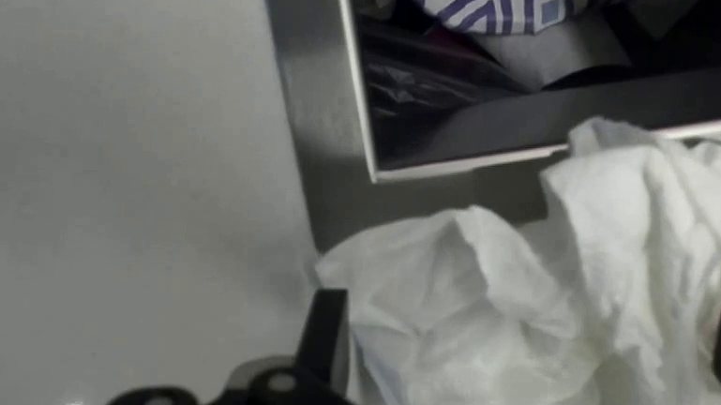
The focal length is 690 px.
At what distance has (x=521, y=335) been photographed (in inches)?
6.09

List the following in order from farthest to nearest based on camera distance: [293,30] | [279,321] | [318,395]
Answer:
[279,321]
[293,30]
[318,395]

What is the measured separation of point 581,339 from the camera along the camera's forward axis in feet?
0.497

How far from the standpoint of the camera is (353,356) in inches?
6.69

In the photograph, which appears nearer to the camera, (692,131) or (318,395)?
(318,395)

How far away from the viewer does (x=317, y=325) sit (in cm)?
13.6

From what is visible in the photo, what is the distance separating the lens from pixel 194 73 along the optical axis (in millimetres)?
162

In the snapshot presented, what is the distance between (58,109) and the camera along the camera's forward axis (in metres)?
0.164

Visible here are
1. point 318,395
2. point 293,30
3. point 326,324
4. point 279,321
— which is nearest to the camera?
point 318,395

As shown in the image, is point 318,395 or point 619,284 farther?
point 619,284

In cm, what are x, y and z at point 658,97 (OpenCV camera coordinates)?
(8.9, -3.1, 20.3)

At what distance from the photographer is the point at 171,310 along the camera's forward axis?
17.8 centimetres

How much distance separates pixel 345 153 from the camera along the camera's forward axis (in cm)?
16.6

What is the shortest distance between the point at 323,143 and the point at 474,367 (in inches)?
2.48

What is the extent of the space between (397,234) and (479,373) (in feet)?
0.124

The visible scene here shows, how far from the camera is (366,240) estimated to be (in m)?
0.167

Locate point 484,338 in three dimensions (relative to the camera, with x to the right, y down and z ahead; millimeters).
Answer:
(28, 31, 155)

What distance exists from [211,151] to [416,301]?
0.060 metres

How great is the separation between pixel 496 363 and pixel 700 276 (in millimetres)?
49

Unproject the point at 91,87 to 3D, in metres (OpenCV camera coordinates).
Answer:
(-0.061, -0.026, 0.163)

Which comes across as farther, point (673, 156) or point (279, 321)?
point (279, 321)

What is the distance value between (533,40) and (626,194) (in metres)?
0.214

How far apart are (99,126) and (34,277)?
0.043 metres
